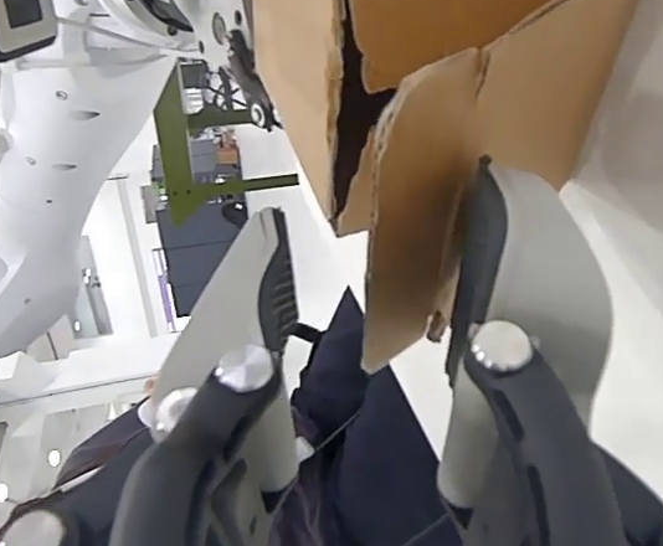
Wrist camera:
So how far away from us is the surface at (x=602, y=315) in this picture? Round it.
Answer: 9 cm
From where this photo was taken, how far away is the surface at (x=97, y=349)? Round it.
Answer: 603 cm
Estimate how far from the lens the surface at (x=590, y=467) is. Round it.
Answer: 7 cm
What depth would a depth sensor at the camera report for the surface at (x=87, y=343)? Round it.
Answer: 607 cm
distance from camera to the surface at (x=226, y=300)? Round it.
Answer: 10 cm
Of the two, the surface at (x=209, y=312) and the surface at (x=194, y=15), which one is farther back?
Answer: the surface at (x=194, y=15)
